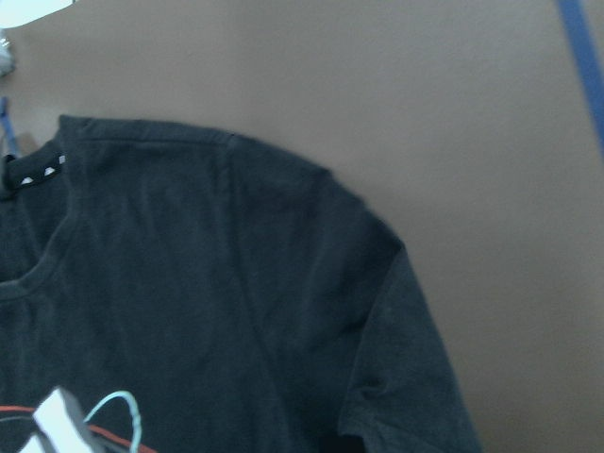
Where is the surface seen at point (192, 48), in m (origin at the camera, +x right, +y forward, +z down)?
(-0.075, 0.295, -0.119)

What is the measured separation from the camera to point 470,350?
0.232 meters

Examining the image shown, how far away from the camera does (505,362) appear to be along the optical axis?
0.740 feet

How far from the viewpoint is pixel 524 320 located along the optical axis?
0.730 ft

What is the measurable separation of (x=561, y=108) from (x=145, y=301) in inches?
10.97

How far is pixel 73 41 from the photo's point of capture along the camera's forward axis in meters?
0.330

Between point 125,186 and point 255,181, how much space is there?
10.4 cm

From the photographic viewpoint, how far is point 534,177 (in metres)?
0.220

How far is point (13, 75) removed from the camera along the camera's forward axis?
0.352 metres

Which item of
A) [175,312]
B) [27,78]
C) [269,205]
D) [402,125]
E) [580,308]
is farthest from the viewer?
[27,78]

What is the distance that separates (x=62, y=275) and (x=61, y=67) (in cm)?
16.0

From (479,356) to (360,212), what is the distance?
10.0 centimetres

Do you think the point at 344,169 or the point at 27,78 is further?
the point at 27,78

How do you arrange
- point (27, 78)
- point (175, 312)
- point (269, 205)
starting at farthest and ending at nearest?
point (27, 78), point (175, 312), point (269, 205)

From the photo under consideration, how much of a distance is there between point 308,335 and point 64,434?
230 millimetres

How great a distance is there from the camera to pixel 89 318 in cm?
32.5

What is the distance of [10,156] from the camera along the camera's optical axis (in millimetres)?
346

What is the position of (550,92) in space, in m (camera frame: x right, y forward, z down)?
(0.124, 0.218, -0.066)

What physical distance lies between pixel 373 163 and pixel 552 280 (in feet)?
0.362

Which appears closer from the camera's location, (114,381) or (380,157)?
(380,157)

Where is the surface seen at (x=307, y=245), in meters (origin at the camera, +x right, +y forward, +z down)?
(0.002, 0.256, 0.012)

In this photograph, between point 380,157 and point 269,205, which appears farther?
point 269,205

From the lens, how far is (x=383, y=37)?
24.8cm
